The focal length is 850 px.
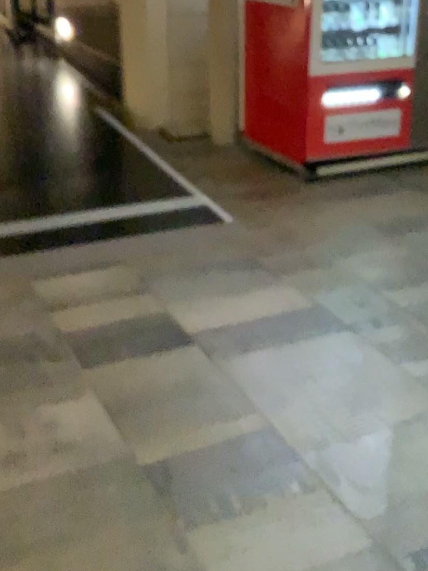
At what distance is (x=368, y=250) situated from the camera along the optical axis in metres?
4.17

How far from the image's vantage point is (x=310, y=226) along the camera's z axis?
447cm

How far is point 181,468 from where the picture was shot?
258 cm

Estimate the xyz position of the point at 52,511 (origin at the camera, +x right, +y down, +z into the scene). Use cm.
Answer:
(-45, 62, 241)

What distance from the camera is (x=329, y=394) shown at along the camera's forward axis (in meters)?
2.94

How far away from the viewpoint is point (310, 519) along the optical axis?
237cm

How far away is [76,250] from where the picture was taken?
4.18m

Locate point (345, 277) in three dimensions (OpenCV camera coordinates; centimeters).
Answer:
(60, -4, 386)

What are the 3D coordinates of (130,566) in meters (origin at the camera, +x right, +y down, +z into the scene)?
(-0.21, 0.71, 2.22)

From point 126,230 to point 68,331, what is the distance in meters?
1.09

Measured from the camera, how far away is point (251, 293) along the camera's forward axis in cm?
371

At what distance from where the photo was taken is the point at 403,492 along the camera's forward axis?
2465 millimetres

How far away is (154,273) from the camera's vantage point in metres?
3.91
